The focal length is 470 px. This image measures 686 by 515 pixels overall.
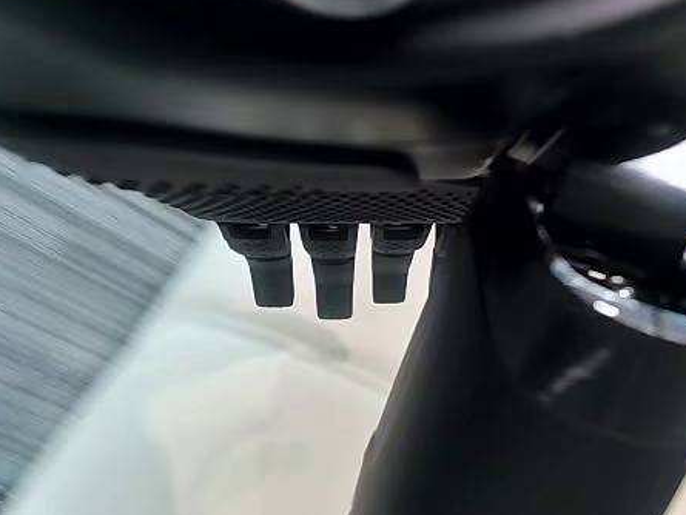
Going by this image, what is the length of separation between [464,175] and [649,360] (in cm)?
3.5

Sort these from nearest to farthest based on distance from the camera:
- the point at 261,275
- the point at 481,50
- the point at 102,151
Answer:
the point at 481,50
the point at 102,151
the point at 261,275

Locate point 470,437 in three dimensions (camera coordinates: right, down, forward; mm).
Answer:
(21, 30, 75)

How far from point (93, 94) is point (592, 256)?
72 millimetres

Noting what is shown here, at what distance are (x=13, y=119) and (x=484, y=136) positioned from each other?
6.3cm

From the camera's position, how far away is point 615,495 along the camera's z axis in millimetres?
69

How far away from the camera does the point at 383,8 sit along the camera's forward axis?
5.2 cm

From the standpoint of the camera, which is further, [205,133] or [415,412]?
[415,412]

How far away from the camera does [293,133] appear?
6.3 centimetres

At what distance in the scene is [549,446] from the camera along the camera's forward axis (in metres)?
0.070

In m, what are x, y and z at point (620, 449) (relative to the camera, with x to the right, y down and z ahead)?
(0.042, 0.029, 0.066)

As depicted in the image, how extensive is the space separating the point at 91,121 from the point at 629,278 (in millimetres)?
79

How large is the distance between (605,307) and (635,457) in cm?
2.7

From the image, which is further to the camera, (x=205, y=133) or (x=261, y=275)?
(x=261, y=275)

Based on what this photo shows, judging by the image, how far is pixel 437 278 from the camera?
81 mm

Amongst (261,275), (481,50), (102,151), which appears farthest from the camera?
(261,275)

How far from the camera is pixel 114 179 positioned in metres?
0.083

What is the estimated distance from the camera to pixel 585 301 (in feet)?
0.197

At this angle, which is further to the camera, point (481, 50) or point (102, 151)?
point (102, 151)

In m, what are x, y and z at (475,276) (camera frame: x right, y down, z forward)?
(0.020, 0.003, 0.070)

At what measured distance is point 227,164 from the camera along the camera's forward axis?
69 millimetres

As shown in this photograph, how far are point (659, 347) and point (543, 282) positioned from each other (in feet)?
0.054

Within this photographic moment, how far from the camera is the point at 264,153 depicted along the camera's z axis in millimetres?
66
